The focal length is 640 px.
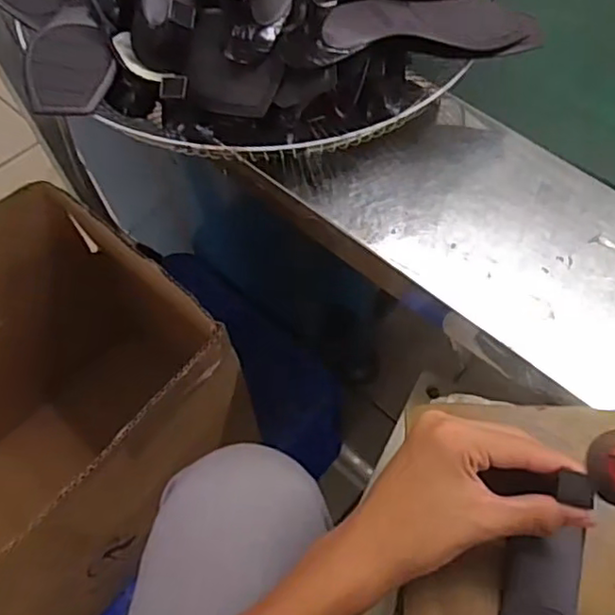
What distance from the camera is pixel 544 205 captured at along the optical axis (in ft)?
1.769

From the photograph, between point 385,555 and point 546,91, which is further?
point 546,91

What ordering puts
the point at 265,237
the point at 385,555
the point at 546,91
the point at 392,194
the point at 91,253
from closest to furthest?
the point at 385,555 < the point at 392,194 < the point at 546,91 < the point at 91,253 < the point at 265,237

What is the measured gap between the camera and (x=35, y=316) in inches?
34.32

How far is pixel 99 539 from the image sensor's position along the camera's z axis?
0.697 m

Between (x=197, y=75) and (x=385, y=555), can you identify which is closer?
(x=385, y=555)

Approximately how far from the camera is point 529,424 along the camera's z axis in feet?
1.376

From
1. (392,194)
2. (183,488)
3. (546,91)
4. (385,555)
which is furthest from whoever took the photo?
(546,91)

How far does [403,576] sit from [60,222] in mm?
638

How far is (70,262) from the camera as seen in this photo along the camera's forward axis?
33.69 inches

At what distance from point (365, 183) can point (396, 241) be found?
0.069 m

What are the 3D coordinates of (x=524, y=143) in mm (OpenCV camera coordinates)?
(206, -155, 573)

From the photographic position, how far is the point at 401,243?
528 mm

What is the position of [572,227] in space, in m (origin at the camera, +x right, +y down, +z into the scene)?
(0.229, -0.069, 0.526)

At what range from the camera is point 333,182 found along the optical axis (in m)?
0.566

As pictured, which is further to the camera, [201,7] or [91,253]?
[91,253]

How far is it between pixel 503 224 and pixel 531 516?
0.897 ft

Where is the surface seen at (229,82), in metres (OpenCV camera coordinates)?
(-0.061, -0.180, 0.506)

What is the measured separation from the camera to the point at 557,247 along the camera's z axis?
518 millimetres

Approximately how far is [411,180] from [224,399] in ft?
1.116

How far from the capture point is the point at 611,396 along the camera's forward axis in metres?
0.462

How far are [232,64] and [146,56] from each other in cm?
6.9

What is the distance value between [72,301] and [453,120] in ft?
1.815
